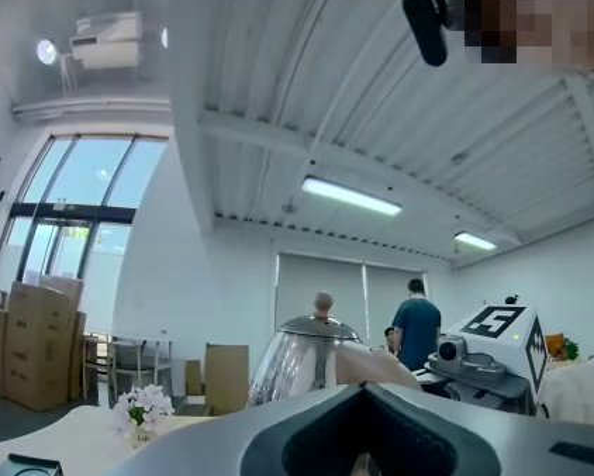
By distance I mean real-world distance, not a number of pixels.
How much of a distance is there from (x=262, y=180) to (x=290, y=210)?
52.2 centimetres

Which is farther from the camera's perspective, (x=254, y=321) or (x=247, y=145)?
(x=254, y=321)

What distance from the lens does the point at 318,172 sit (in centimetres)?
256.9

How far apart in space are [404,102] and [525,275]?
429.2cm

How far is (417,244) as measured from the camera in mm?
4022

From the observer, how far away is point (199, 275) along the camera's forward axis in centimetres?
326.0

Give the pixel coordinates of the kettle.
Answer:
(296,359)

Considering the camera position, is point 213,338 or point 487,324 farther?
point 213,338

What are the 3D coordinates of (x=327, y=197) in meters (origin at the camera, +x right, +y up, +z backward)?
(0.412, 0.573, -3.014)

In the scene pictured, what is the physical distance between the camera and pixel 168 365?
234.5 centimetres

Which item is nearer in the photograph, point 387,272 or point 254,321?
point 254,321

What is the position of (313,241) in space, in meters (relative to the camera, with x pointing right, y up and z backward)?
(0.290, -0.060, -3.922)

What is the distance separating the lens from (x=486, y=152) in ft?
5.688

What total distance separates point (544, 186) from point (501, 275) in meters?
2.428

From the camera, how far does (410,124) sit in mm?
1759

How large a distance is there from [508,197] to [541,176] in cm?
59.9

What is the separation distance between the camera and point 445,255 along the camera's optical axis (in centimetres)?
435.8

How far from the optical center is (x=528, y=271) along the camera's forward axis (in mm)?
2675
